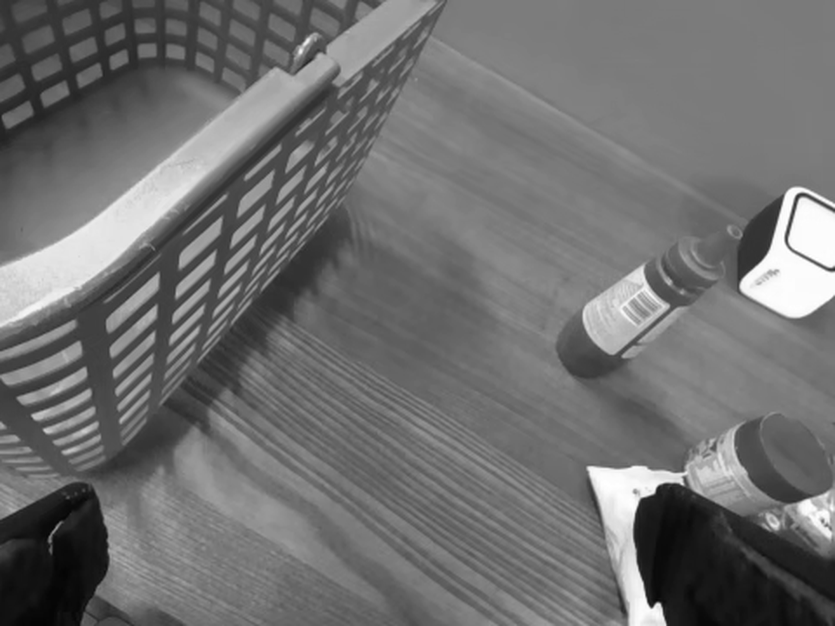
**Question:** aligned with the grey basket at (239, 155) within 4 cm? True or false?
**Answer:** false

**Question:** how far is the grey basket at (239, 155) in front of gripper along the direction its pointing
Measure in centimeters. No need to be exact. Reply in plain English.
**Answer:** It's 9 cm.

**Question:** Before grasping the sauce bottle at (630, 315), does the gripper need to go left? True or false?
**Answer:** false

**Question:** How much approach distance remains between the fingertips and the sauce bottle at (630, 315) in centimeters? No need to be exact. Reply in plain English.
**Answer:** Something like 33 cm.

